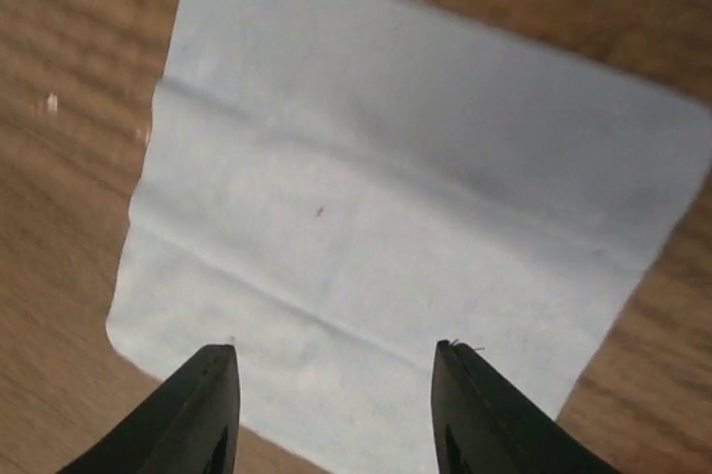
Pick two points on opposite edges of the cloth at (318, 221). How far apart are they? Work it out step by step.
True span ≈ 13.5 cm
Edges: (145, 160), (610, 326)
Span in the image = √((610 - 145)² + (326 - 160)²) = 494 px
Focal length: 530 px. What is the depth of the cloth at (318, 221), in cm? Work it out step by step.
Depth = focal length · true span / span in the image = 530 · 13.5 / 494 = 14.5 cm
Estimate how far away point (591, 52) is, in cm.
11.7
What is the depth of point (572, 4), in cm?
11.6
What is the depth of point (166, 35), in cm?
14.7
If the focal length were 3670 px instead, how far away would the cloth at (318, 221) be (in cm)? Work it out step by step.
Depth = focal length · true span / span in the image = 3670 · 13.5 / 494 = 100.3 cm
